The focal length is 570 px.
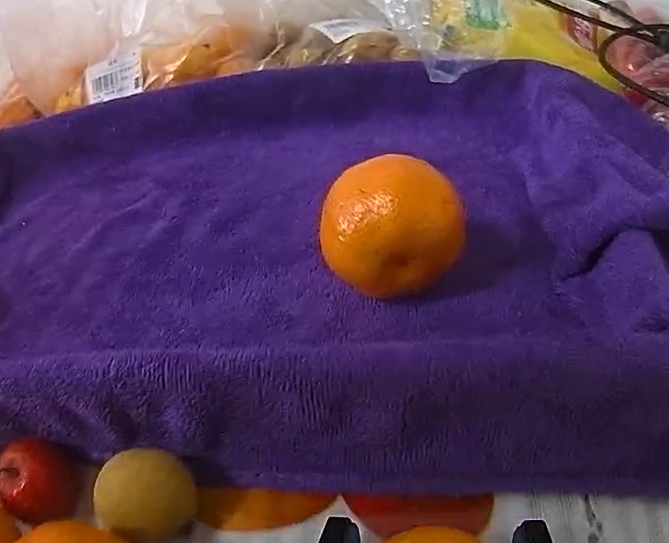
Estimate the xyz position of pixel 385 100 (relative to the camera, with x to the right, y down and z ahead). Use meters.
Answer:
(0.023, -0.087, 0.276)

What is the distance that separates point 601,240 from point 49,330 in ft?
0.63

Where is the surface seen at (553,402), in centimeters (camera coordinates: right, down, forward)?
(4.6, 2.7, 10.9)

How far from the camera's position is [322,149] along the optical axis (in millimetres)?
272

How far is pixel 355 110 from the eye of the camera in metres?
0.28

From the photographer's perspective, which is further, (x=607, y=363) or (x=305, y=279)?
(x=305, y=279)

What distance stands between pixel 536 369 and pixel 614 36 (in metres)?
0.27

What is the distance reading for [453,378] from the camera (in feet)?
0.36

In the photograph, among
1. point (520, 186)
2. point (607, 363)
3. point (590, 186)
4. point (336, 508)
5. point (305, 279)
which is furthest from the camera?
point (520, 186)

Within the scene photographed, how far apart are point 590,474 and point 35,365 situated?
0.14 meters

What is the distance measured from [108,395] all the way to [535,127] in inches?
7.88

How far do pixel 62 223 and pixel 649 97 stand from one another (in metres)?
0.29

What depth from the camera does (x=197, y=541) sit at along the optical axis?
0.415 feet

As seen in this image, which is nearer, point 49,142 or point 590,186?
point 590,186

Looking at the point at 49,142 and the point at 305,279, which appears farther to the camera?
the point at 49,142

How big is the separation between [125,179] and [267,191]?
9.0 cm

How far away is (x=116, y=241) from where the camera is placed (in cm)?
23.3

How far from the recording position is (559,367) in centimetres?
10.7

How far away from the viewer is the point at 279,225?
22.2 cm

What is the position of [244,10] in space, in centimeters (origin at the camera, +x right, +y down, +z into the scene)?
(-6.3, -17.0, 33.5)

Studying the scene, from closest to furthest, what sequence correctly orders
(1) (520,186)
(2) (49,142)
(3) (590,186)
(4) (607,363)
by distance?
1. (4) (607,363)
2. (3) (590,186)
3. (1) (520,186)
4. (2) (49,142)

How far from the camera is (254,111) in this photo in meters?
0.29

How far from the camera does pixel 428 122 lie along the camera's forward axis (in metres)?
0.27
